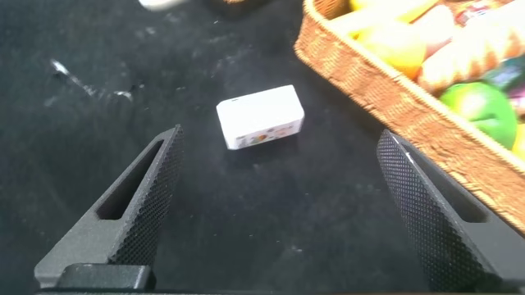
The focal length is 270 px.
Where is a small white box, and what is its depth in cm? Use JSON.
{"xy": [261, 115], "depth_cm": 26.9}
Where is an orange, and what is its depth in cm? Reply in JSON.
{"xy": [392, 39], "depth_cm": 27.2}
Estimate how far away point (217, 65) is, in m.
0.335
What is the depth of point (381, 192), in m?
0.285
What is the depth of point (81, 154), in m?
0.282
